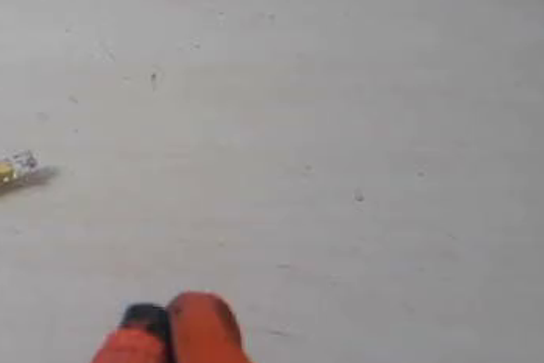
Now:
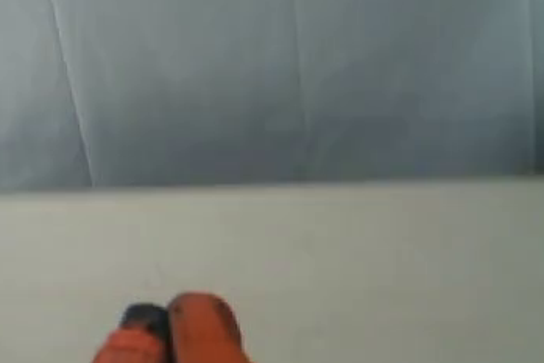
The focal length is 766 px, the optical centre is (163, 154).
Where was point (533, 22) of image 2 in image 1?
out of view
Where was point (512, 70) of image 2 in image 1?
out of view
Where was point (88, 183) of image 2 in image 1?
out of view
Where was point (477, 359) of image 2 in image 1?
[440, 95]
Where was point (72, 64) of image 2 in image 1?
out of view
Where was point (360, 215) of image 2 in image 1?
out of view
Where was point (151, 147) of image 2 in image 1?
out of view
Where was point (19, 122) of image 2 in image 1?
out of view
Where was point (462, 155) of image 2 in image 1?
out of view
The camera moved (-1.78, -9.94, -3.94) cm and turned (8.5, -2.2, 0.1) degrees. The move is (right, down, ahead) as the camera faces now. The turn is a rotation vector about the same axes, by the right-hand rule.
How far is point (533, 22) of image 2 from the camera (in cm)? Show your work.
Same point in image 1: out of view, so can't triangulate
Estimated depth ~ 72.2 cm
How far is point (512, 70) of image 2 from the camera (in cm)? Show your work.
Same point in image 1: out of view, so can't triangulate
Estimated depth ~ 74.4 cm
